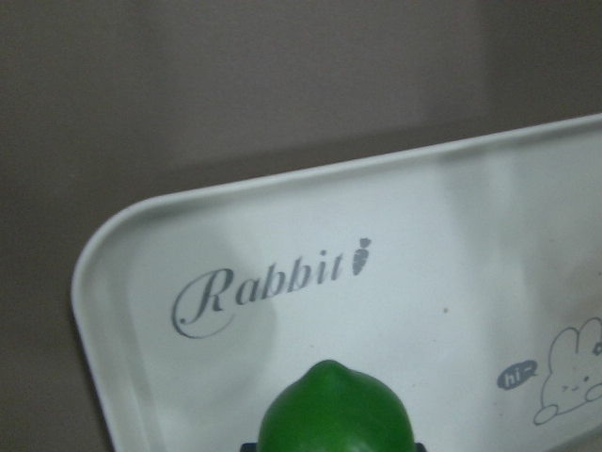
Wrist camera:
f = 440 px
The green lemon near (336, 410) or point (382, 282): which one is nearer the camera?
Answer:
green lemon near (336, 410)
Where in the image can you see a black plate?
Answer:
Black plate not found.
